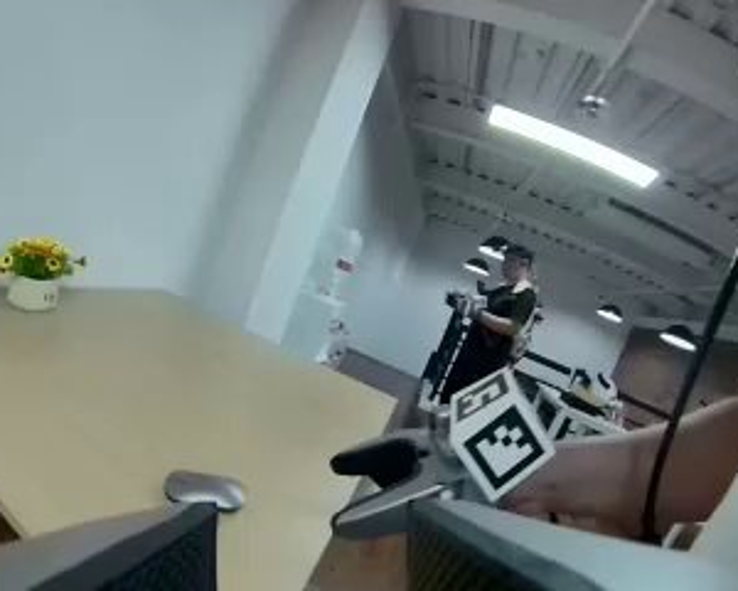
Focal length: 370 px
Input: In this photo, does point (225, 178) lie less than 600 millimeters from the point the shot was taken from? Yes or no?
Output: no
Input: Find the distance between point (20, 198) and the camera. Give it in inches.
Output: About 28.1 inches.
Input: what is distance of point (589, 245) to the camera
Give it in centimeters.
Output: Looks like 454.2 centimeters.
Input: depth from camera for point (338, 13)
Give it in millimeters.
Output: Looks like 1632 millimeters.
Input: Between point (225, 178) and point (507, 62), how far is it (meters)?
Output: Roughly 2.395 meters.
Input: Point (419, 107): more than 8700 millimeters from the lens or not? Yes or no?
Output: no
